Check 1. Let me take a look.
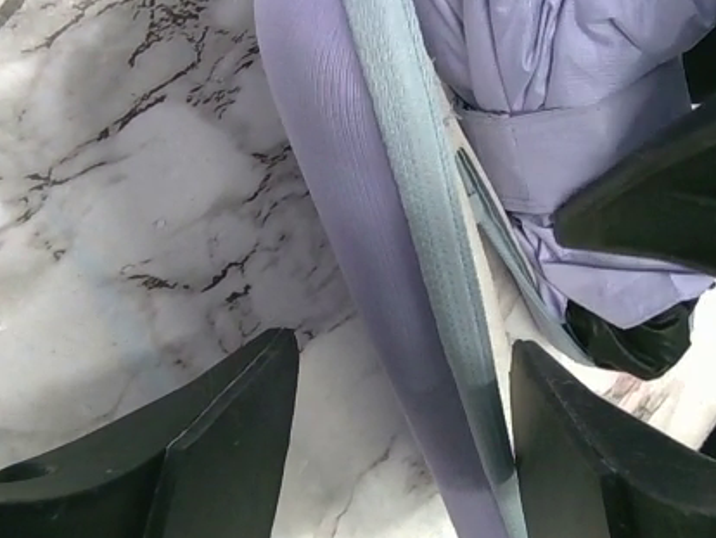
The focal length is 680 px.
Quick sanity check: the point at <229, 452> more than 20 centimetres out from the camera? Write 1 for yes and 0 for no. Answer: 0
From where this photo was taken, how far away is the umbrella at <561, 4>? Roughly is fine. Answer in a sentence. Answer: The depth is 15 centimetres.
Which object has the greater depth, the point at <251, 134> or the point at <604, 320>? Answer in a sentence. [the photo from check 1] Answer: The point at <604, 320> sits farther back.
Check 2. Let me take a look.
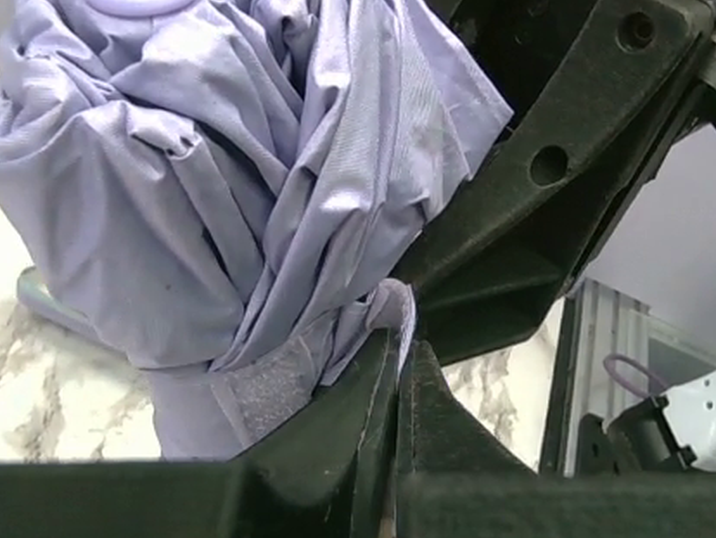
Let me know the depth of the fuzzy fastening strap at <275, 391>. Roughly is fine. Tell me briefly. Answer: Estimated at 13 centimetres.
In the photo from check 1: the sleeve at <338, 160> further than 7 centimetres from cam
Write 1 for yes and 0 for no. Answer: 1
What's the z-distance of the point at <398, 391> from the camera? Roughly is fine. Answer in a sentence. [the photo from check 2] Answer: I'd estimate 11 centimetres.
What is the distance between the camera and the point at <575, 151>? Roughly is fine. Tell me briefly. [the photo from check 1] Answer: Approximately 17 centimetres.
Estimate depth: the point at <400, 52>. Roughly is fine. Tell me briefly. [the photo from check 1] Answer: Roughly 11 centimetres from the viewpoint.
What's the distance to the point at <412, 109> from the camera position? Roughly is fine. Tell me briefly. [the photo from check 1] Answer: 11 centimetres or so.
